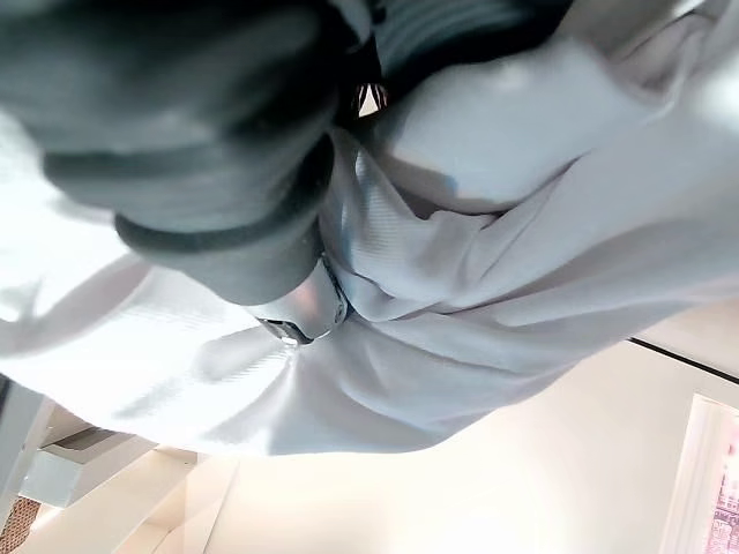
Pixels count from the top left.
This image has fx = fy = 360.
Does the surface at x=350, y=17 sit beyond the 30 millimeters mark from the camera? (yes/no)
Yes

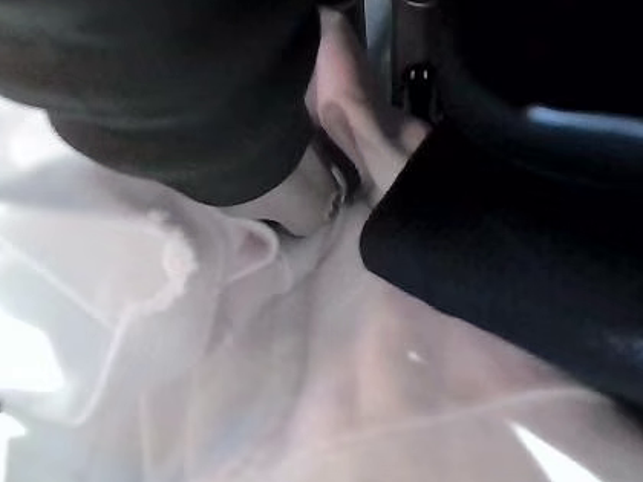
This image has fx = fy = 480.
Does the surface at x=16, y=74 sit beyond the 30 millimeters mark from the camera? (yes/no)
Yes

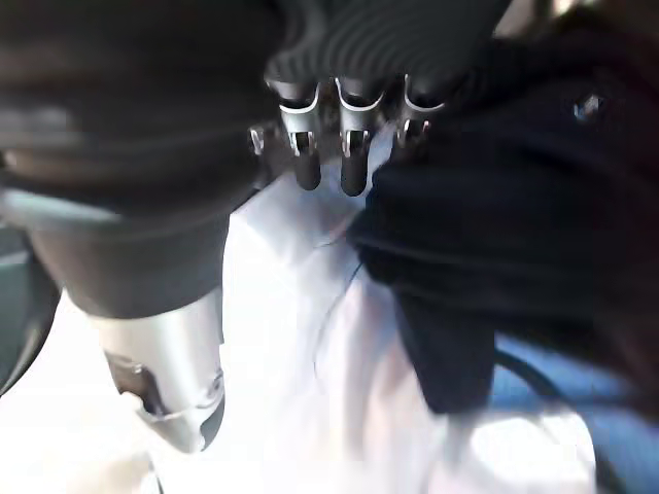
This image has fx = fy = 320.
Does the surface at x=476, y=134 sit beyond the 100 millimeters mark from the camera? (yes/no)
Yes

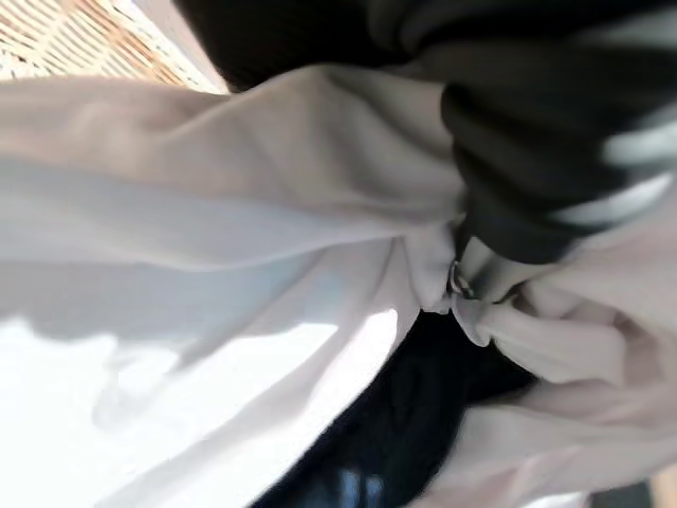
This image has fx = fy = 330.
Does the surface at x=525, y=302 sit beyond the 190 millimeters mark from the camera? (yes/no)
No

